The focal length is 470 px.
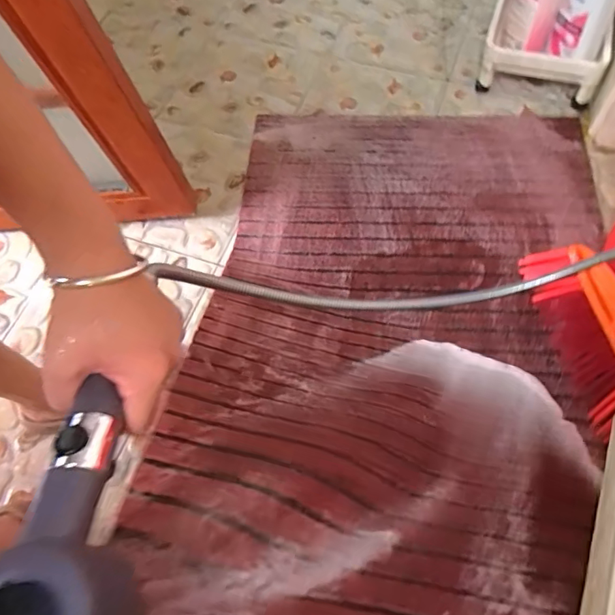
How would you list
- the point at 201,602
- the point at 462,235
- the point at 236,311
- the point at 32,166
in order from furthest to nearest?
the point at 462,235, the point at 236,311, the point at 201,602, the point at 32,166

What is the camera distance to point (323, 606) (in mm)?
406

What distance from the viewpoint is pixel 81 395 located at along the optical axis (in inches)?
12.30

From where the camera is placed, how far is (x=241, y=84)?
1139 mm

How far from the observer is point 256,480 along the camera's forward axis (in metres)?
0.45

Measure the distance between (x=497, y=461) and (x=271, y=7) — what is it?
1.24 metres

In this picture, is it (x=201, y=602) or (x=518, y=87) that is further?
(x=518, y=87)

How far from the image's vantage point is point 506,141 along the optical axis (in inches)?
37.48

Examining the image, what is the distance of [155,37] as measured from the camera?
1.27m

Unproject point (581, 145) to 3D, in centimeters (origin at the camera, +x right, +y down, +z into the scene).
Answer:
(57.9, -34.3, 93.1)

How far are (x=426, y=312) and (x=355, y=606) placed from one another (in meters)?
0.51

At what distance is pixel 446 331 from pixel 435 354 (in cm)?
5.3

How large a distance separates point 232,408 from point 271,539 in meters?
0.15

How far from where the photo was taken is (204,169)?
1.04 m

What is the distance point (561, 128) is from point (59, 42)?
3.006ft

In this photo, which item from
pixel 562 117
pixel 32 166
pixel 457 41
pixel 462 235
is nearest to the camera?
pixel 32 166

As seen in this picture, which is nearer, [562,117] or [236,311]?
[236,311]

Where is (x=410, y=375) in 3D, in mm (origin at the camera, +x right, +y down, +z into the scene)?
(162, 102, 729)

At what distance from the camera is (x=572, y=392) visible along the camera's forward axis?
737 millimetres

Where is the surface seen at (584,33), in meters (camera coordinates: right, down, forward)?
(0.535, -0.528, 0.837)

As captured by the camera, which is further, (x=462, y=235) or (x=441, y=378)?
(x=462, y=235)

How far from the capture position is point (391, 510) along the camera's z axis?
520mm

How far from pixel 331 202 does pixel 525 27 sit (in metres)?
0.51
